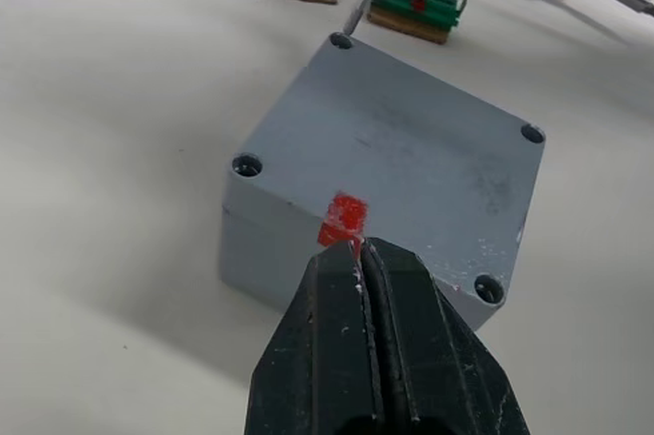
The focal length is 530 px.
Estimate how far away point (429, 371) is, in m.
0.061
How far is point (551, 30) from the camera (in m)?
0.309
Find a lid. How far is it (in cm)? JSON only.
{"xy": [406, 168], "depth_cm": 14.3}
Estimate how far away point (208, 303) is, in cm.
16.8
